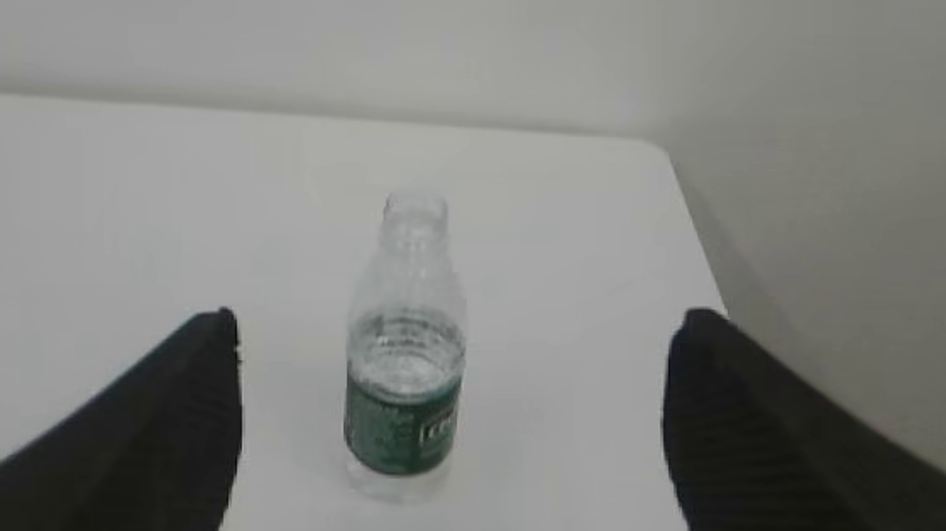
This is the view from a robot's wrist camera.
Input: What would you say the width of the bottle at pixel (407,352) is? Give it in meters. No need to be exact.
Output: That'd be about 0.06 meters.
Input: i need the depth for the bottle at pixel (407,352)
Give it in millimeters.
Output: 396 millimeters, roughly.
